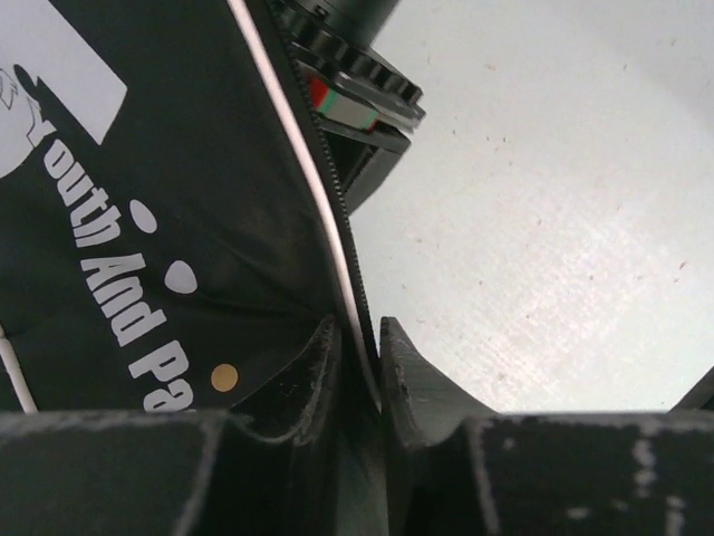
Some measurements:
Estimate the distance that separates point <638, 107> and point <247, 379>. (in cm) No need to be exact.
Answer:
Best guess: 25 centimetres.
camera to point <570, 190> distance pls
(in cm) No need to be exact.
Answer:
26 centimetres from the camera.
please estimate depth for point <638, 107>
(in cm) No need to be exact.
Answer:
Around 26 centimetres.
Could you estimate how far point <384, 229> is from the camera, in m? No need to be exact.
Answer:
I'd estimate 0.26 metres.
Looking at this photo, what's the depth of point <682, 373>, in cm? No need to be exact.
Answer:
Close to 27 centimetres.
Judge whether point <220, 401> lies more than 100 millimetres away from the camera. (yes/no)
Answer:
yes
